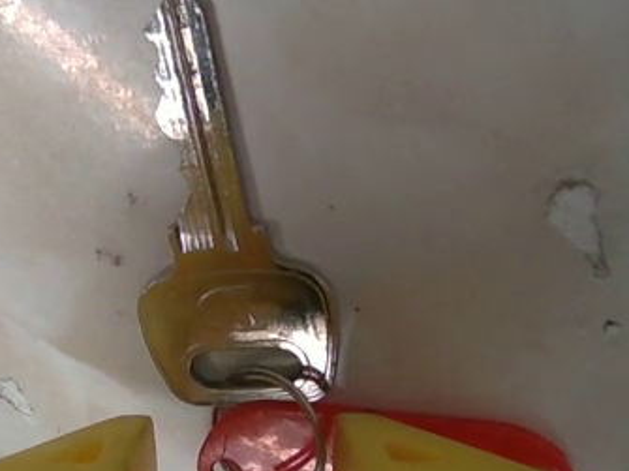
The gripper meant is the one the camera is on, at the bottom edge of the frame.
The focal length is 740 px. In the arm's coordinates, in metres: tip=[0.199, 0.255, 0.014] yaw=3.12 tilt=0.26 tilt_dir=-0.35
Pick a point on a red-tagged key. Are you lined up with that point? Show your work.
Red-tagged key: at (263, 436)
Going straight down, the gripper lands at: (255, 421)
Error right in the image ≈ 0.001 m
Error up in the image ≈ -0.002 m
Image right, in the arm's axes = (cos(yaw), sin(yaw)) = (cos(3.12), sin(3.12)) = (-1.000, 0.022)
Image up, in the arm's axes = (-sin(yaw), cos(yaw)) = (-0.022, -1.000)
Move = error right × image right + error up × image up = 0.001 × (-1.000, 0.022) + (-0.002) × (-0.022, -1.000) = (-0.001, 0.002) m
New position = tip + move = (0.199, 0.255) + (-0.001, 0.002) = (0.198, 0.257) m
Length of the move = √((-0.001)² + 0.002²) = 0.002 m
Lined up (within 0.02 m)? 0.002 < 0.02, so yes
